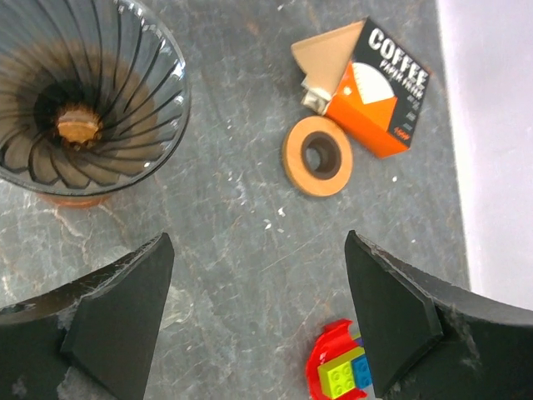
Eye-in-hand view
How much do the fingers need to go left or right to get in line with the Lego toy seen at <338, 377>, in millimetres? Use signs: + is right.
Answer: 86
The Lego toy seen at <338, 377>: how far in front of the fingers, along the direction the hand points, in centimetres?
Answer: 2
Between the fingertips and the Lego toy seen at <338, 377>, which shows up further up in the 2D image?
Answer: the fingertips
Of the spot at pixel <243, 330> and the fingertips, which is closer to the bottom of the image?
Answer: the spot at pixel <243, 330>
